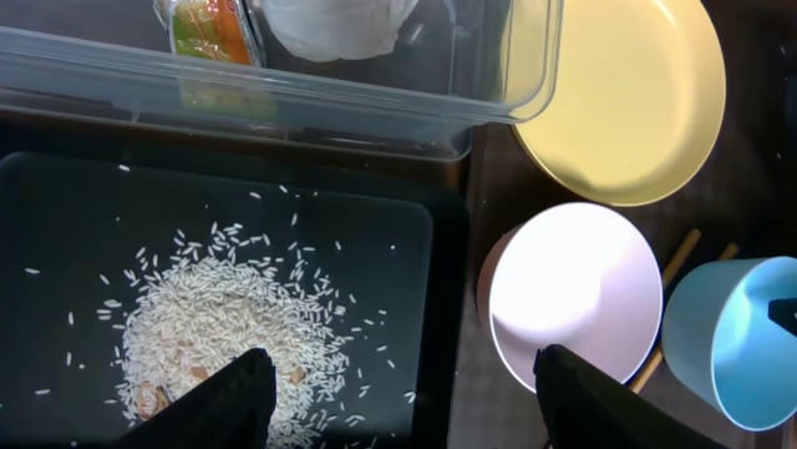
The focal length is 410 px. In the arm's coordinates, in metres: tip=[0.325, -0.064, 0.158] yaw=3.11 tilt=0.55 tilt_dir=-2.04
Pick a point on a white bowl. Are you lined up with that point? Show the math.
White bowl: pixel (577, 278)
Going straight down, the gripper lands at: (334, 287)
Gap right in the picture ~ 0.170 m
Gap up in the picture ~ 0.004 m
Picture right, in the arm's axes = (cos(yaw), sin(yaw)) = (cos(3.11), sin(3.11)) = (-1.000, 0.032)
Picture up, in the arm's axes = (-sin(yaw), cos(yaw)) = (-0.032, -1.000)
Move = gap right * picture right + gap up * picture up = 0.170 * (-1.000, 0.032) + 0.004 * (-0.032, -1.000) = (-0.170, 0.001) m
Goal = tip + move = (0.325, -0.064) + (-0.170, 0.001) = (0.155, -0.063) m
Length of the move = sqrt((-0.170)**2 + 0.001**2) = 0.170 m
Lined up (within 0.02 m)? 0.170 >= 0.02, so no
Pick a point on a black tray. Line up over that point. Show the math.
Black tray: pixel (67, 191)
Going straight down, the gripper lands at: (334, 287)
Gap right in the picture ~ -0.147 m
Gap up in the picture ~ 0.054 m
Picture right, in the arm's axes = (cos(yaw), sin(yaw)) = (cos(3.11), sin(3.11)) = (-1.000, 0.032)
Picture up, in the arm's axes = (-sin(yaw), cos(yaw)) = (-0.032, -1.000)
Move = gap right * picture right + gap up * picture up = -0.147 * (-1.000, 0.032) + 0.054 * (-0.032, -1.000) = (0.145, -0.059) m
Goal = tip + move = (0.325, -0.064) + (0.145, -0.059) = (0.470, -0.123) m
Length of the move = sqrt(0.145**2 + (-0.059)**2) = 0.157 m
Lined up before moving (within 0.02 m)? 0.157 >= 0.02, so no
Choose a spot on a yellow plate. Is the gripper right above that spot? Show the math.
Yellow plate: pixel (620, 136)
Going straight down, the gripper lands at: (334, 287)
Gap right in the picture ~ 0.211 m
Gap up in the picture ~ 0.111 m
Picture right, in the arm's axes = (cos(yaw), sin(yaw)) = (cos(3.11), sin(3.11)) = (-1.000, 0.032)
Picture up, in the arm's axes = (-sin(yaw), cos(yaw)) = (-0.032, -1.000)
Move = gap right * picture right + gap up * picture up = 0.211 * (-1.000, 0.032) + 0.111 * (-0.032, -1.000) = (-0.215, -0.104) m
Goal = tip + move = (0.325, -0.064) + (-0.215, -0.104) = (0.110, -0.168) m
Length of the move = sqrt((-0.215)**2 + (-0.104)**2) = 0.239 m
Lined up (within 0.02 m)? 0.239 >= 0.02, so no
